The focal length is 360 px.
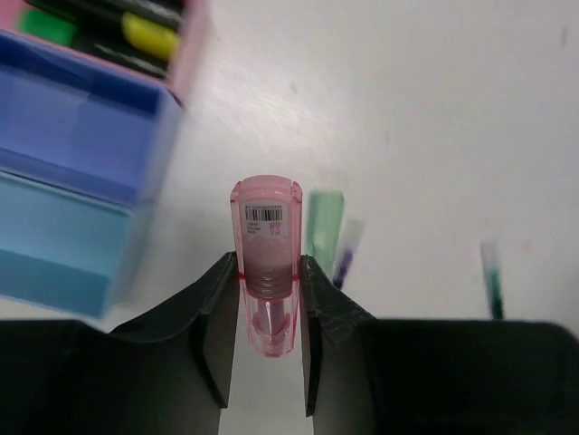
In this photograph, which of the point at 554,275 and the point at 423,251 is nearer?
the point at 423,251

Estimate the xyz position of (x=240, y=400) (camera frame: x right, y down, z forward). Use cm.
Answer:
(-3.9, 16.2, 32.1)

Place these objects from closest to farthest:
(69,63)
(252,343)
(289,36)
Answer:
(252,343)
(69,63)
(289,36)

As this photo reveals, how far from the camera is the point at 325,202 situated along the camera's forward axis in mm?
298

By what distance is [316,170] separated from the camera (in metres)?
0.300

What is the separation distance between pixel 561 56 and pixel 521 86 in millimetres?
46

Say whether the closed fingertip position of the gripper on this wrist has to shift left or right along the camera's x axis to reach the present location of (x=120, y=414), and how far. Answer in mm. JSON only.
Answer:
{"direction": "left", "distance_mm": 16}

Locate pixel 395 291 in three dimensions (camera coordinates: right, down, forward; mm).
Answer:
(105, 65, 328)

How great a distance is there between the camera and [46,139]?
0.263 m

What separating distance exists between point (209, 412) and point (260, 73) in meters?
0.256

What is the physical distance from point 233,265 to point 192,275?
18.2 cm

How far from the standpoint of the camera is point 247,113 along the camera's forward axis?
284 mm

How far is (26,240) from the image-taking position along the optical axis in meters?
0.270

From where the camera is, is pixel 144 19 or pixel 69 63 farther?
pixel 144 19

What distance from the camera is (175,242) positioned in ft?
0.955

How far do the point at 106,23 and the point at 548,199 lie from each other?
0.404 m

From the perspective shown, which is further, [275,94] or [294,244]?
[275,94]

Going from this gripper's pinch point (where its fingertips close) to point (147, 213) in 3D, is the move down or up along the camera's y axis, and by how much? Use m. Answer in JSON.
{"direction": "up", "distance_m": 0.022}

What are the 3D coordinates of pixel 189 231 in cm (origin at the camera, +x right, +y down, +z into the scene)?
(-7.6, 0.9, 29.1)

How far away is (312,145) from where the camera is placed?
29.6 centimetres

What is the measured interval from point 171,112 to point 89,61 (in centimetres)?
5.3

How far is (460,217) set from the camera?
1.071ft

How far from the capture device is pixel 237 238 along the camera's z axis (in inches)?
5.30

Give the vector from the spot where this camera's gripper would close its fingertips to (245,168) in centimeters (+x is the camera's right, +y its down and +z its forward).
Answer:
(-2.5, -6.0, 14.1)

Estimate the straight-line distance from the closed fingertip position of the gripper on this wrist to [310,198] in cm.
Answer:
15.9

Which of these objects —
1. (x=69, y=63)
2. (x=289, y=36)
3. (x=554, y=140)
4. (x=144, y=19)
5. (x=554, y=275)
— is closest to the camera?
(x=69, y=63)

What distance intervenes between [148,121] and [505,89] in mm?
308
